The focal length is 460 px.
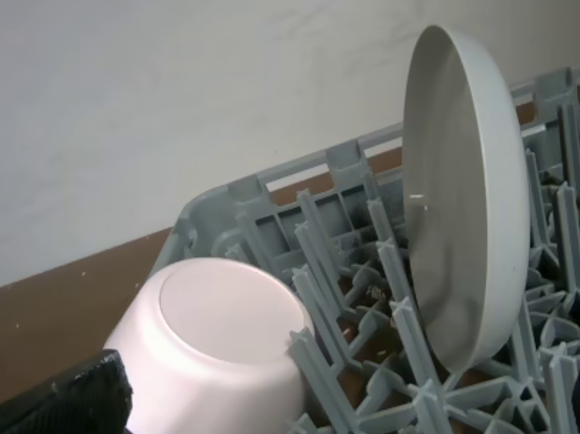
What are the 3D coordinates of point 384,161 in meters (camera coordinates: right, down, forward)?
(0.089, -0.052, 0.428)

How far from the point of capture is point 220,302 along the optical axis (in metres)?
0.266

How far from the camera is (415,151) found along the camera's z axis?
1.073 feet

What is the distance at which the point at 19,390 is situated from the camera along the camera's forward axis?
1.577ft

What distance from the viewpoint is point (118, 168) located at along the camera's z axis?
65.3 cm

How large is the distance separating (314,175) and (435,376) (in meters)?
0.237

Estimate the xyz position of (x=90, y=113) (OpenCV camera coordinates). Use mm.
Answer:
(-251, -133, 619)

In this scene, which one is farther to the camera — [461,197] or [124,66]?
[124,66]

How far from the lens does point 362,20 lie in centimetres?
55.3

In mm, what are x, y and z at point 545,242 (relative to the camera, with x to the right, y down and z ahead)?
(191, 19, 326)

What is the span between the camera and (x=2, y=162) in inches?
25.76

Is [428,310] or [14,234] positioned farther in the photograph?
[14,234]

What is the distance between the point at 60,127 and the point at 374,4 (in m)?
0.427

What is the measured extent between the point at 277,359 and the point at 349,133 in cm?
42.7

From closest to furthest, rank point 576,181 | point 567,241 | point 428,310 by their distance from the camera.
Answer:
point 567,241, point 428,310, point 576,181

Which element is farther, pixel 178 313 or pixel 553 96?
pixel 553 96

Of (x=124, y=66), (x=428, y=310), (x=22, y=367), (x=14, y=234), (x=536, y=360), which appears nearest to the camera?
(x=536, y=360)

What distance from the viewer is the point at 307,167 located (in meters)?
0.421

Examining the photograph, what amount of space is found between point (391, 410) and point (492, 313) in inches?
4.46

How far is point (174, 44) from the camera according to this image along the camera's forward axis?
0.576m

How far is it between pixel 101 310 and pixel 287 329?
36.1 cm

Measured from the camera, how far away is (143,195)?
669 millimetres

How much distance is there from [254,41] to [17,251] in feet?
1.513
